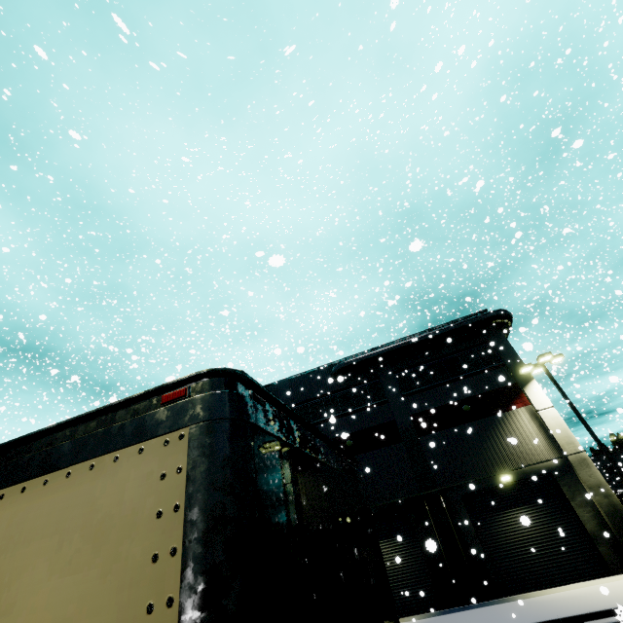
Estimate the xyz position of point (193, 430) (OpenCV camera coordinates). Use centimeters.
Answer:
(-46, 46, 121)

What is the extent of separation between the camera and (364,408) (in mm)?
22234

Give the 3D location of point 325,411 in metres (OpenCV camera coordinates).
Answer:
(1.05, 7.43, 23.19)

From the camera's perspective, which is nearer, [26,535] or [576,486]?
[26,535]

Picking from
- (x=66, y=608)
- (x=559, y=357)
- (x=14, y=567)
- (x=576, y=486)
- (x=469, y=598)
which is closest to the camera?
(x=66, y=608)

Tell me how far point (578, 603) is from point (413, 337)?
14.5m

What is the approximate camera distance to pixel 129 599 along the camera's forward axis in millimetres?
960

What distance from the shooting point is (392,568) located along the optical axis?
680 inches

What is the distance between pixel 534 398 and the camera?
1889 cm

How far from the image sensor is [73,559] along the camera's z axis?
1.09 meters

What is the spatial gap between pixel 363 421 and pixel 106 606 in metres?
22.3

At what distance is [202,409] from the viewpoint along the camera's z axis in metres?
1.24

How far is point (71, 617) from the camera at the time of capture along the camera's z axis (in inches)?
38.9

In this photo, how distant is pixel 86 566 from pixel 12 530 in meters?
0.46

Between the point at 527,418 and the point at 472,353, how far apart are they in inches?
195

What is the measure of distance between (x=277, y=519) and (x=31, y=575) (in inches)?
34.7

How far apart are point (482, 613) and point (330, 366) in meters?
15.5

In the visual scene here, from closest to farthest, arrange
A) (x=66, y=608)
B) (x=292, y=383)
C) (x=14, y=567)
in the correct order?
1. (x=66, y=608)
2. (x=14, y=567)
3. (x=292, y=383)

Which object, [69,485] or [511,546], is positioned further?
[511,546]

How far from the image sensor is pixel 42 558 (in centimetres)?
113

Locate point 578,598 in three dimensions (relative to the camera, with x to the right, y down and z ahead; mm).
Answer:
(10508, 11274, 12250)

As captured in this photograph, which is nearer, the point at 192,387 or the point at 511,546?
the point at 192,387

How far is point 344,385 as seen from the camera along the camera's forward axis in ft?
77.7
